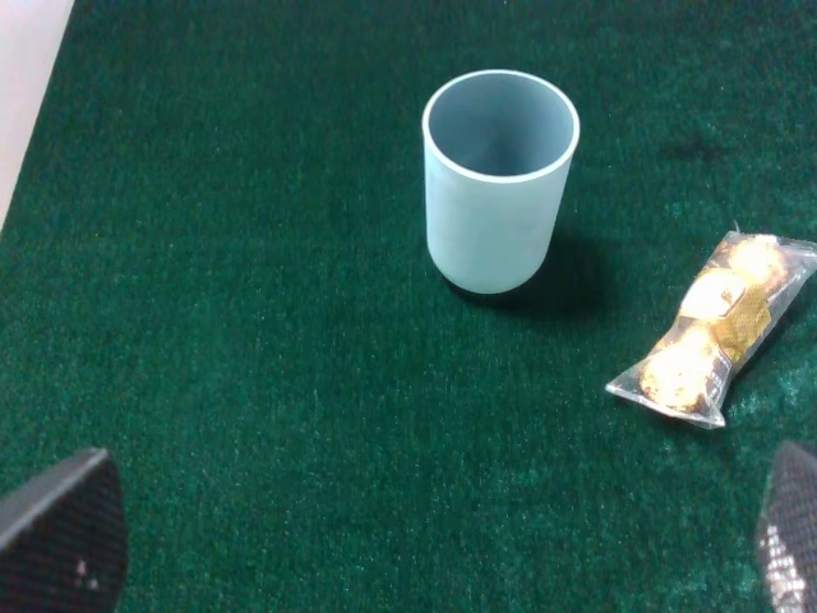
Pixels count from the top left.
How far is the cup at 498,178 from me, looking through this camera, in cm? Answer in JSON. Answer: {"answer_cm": 34.1}
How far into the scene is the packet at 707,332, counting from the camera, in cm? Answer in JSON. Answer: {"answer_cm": 38.2}
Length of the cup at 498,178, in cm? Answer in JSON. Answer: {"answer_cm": 11.4}
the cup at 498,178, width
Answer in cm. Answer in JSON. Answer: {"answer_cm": 6.9}
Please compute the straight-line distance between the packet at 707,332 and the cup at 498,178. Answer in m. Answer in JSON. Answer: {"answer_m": 0.134}
